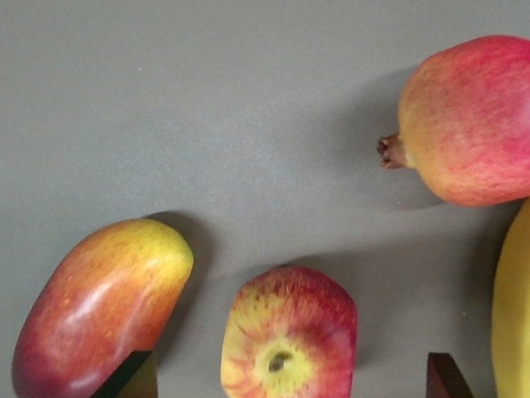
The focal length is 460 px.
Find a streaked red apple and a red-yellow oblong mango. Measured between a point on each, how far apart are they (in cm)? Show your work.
Streaked red apple: at (288, 346), depth ≈ 20.3 cm
Red-yellow oblong mango: at (99, 311), depth ≈ 21.9 cm
Gap across the image ≈ 9.3 cm
Depth gap = 21.9 − 20.3 = 1.6 cm
Total distance = √(gap across the image² + depth gap²) = √(9.3² + 1.6²) = 9.4 cm
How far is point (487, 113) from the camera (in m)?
0.173
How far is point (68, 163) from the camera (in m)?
0.268
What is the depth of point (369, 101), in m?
0.247
